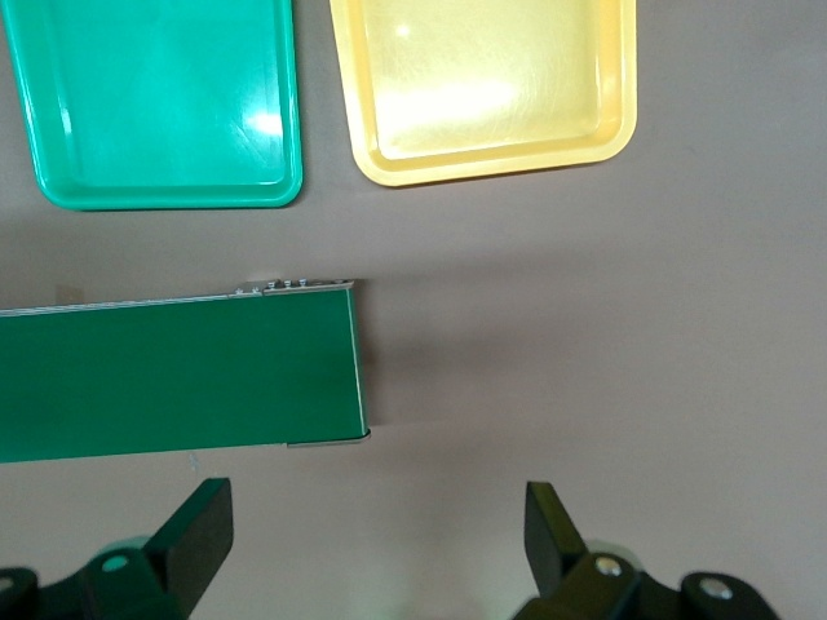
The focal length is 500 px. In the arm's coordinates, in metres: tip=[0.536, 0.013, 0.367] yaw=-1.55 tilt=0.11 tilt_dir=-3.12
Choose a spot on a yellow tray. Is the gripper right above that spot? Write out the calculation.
Yellow tray: at (463, 87)
Where the gripper would land: (402, 290)
Gap right in the picture ≈ 0.060 m
Gap up in the picture ≈ 0.199 m
Picture right, in the arm's axes = (cos(yaw), sin(yaw)) = (cos(-1.55), sin(-1.55)) = (0.021, -1.000)
Picture up, in the arm's axes = (-sin(yaw), cos(yaw)) = (1.000, 0.021)
Move = gap right × picture right + gap up × picture up = 0.060 × (0.021, -1.000) + 0.199 × (1.000, 0.021) = (0.200, -0.056) m
Target = tip + move = (0.536, 0.013) + (0.200, -0.056) = (0.736, -0.043) m
Distance to move = √(0.200² + (-0.056)²) = 0.208 m
Lined up (within 0.02 m)? 0.208 ≥ 0.02, so no
